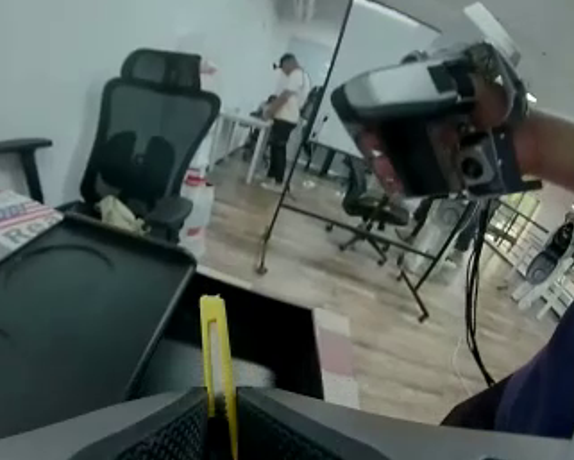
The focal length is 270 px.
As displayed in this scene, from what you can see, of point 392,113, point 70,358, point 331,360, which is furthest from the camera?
point 331,360

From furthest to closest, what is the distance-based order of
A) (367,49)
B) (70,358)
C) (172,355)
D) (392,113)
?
1. (367,49)
2. (172,355)
3. (392,113)
4. (70,358)

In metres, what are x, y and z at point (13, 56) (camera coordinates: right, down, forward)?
(-0.757, -0.550, 0.467)

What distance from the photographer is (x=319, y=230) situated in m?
2.562

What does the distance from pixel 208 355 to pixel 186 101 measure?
3.554ft

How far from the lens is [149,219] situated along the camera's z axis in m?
0.608

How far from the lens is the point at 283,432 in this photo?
0.074 m

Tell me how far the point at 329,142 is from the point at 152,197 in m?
1.039

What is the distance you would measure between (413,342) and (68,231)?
1.834 metres

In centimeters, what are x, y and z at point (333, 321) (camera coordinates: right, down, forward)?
(6.1, 11.3, 33.5)

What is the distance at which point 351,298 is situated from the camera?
1.774 meters

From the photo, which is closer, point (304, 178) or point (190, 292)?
point (190, 292)

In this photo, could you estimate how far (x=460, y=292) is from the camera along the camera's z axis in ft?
8.098

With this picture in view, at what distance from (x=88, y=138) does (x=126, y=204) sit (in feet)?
1.173

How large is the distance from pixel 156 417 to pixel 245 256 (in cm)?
172.6

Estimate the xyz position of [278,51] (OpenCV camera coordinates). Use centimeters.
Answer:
(-3.1, -287.3, 400.7)

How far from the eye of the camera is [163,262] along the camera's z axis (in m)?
0.206

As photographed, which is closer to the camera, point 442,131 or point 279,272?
point 442,131

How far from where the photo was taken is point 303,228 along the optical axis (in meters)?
2.489

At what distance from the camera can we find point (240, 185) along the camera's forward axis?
117.77 inches

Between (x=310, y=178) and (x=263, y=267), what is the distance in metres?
2.384

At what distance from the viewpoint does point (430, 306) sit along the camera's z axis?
202.5 centimetres

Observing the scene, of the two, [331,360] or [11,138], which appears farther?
[11,138]
